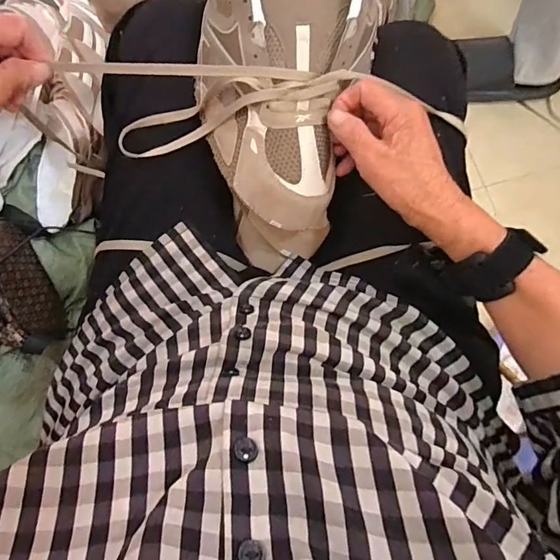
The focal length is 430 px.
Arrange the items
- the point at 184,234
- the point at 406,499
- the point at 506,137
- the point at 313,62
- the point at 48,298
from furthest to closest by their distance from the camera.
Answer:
the point at 506,137, the point at 48,298, the point at 184,234, the point at 313,62, the point at 406,499

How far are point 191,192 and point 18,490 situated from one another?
25.3cm

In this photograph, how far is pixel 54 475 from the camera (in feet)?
0.730

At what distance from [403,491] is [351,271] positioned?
219mm

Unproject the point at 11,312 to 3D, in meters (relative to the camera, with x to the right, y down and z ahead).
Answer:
(-0.413, 0.049, 0.618)

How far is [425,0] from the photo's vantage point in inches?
35.99

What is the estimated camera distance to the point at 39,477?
22.0cm

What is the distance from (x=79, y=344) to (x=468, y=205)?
1.091 feet

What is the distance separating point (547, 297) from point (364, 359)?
125mm

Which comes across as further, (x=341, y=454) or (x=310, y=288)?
(x=310, y=288)

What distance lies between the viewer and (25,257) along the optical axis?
26.84 inches

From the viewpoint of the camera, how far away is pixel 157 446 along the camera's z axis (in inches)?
9.21

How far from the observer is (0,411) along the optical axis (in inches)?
28.46

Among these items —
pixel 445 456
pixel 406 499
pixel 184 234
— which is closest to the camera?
pixel 406 499

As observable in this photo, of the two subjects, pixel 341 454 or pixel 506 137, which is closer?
pixel 341 454

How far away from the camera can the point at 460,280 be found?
1.104 ft

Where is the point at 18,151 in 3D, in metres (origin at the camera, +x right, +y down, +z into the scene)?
(-0.488, -0.239, 0.718)

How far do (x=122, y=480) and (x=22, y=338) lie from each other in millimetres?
515

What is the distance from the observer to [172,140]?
36.0 centimetres

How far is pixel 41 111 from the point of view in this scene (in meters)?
0.664

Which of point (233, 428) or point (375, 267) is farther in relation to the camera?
point (375, 267)

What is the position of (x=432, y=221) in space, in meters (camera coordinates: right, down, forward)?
(0.107, -0.044, 0.322)

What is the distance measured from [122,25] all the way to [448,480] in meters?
0.454
